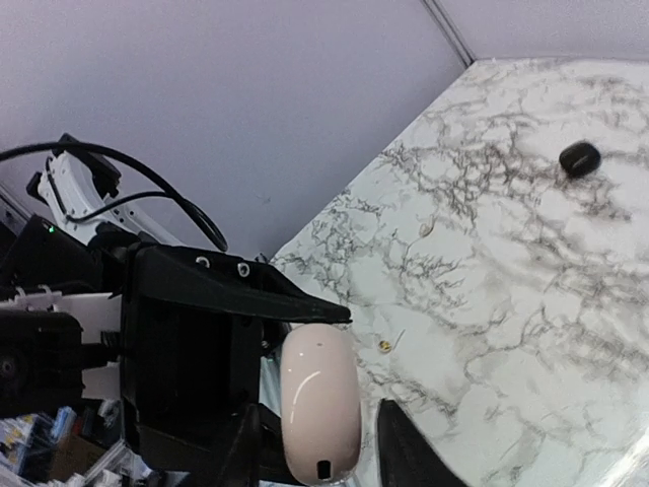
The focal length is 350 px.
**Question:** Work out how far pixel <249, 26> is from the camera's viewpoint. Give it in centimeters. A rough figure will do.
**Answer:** It's roughly 63 cm from the lens.

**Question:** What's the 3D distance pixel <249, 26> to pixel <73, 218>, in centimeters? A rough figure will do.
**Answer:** About 55 cm.

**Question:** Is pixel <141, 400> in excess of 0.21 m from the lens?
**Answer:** No.

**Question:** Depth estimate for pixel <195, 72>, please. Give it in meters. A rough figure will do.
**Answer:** 0.63 m, roughly.

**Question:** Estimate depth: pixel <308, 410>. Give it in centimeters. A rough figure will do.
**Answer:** 8 cm, roughly.

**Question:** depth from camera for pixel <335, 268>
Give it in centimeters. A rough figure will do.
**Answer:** Somewhere near 57 cm.

